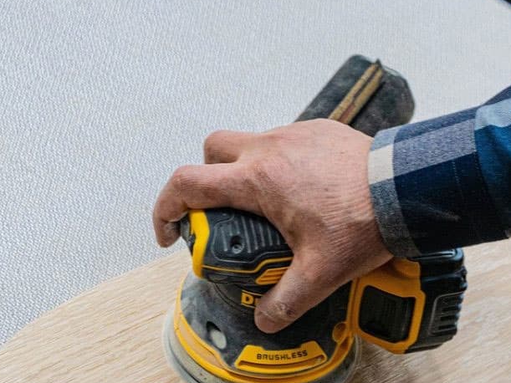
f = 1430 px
Along the depth axis, point <111, 62> lies beyond point <92, 273> by 16 centimetres.
From the viewpoint of this photo, the gray cuff at <387, 196> is 88 centimetres away.
As far as I can tell, point <207, 118> is 119 centimetres from the camera.
The z-distance from the camera to the yellow and black power tool is 96 centimetres.
Along the camera's viewing axis, point <448, 211> is 88 centimetres out.
